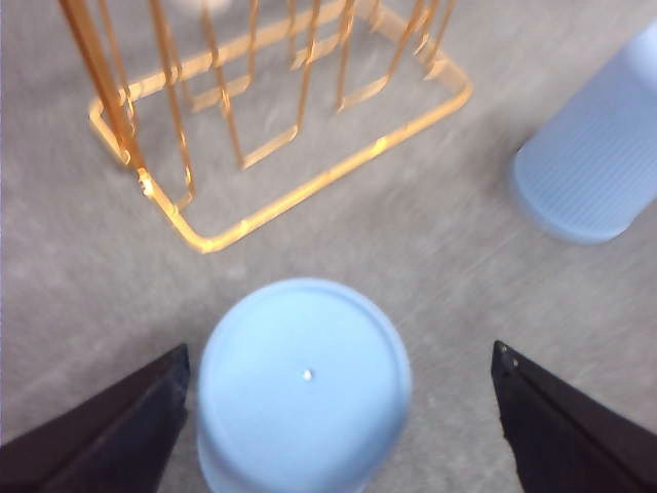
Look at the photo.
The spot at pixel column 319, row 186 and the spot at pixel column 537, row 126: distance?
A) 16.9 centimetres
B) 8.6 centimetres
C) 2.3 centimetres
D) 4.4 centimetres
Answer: A
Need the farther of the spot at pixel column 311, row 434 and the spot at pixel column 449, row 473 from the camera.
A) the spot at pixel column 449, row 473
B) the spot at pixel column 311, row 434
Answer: A
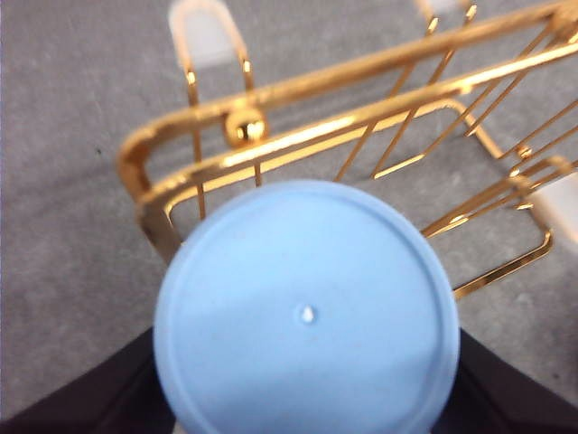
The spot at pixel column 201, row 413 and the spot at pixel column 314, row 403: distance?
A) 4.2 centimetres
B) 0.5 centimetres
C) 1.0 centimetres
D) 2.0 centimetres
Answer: D
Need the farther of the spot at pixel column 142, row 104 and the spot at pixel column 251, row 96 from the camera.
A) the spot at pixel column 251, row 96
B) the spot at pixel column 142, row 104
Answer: B
